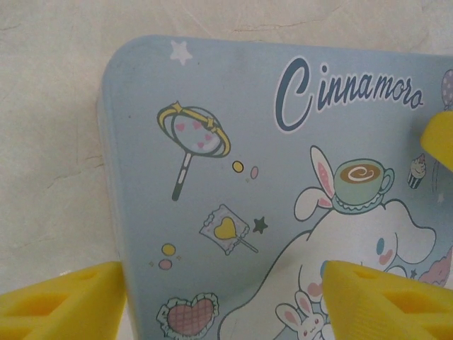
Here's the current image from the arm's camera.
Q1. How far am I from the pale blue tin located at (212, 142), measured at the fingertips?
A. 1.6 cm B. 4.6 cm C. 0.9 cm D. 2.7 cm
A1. B

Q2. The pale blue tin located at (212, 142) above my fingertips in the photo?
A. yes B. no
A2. A

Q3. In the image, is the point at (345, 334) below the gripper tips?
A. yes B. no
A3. A

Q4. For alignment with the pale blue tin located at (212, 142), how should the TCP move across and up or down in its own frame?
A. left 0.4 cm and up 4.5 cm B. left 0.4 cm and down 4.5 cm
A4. A

